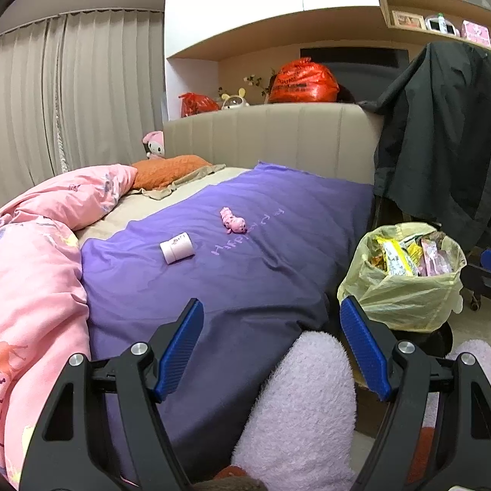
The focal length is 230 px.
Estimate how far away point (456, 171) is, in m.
0.522
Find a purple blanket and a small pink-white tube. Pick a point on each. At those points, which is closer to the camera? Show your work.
Purple blanket: at (235, 290), depth ≈ 38.9 cm
Small pink-white tube: at (176, 248), depth ≈ 47.6 cm
Compare the depths: 38.9 < 47.6
Answer: purple blanket
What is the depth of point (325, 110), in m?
0.869
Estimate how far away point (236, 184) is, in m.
0.896
